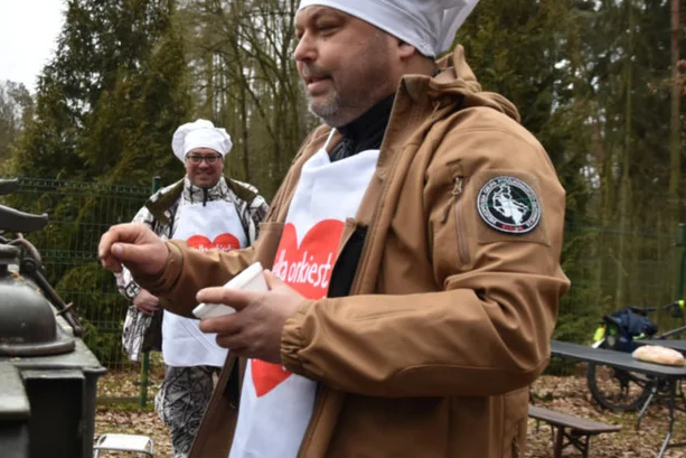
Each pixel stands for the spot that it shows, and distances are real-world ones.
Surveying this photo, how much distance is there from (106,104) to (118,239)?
9.68 meters

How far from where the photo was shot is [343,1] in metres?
1.69

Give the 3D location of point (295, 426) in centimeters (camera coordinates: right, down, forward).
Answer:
(-8, 34, 151)

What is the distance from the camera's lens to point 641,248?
1262cm

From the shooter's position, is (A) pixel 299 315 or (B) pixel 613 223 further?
(B) pixel 613 223

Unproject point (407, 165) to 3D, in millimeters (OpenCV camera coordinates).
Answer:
(110, -109, 1534)

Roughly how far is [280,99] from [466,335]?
68.0ft

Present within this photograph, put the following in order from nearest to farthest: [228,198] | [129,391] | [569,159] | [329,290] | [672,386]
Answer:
[329,290]
[228,198]
[672,386]
[129,391]
[569,159]

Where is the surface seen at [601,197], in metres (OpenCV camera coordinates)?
(6.04, -0.73, 21.43)

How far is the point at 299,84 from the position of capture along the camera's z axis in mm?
21852

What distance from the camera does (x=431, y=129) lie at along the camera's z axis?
1.56 meters

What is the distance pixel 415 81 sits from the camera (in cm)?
157

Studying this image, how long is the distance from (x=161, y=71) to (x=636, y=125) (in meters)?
13.0

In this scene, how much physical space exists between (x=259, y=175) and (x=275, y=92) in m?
2.49

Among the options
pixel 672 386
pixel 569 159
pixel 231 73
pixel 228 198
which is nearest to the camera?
pixel 228 198

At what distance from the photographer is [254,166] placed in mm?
24419

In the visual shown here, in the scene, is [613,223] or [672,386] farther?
[613,223]

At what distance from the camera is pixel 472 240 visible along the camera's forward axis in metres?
1.37

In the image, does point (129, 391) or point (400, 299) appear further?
point (129, 391)

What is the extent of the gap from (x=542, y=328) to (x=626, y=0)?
66.9ft

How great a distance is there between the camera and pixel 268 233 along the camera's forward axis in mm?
1900

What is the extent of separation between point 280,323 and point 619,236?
11.6 metres

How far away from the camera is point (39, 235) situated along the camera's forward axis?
28.8 feet
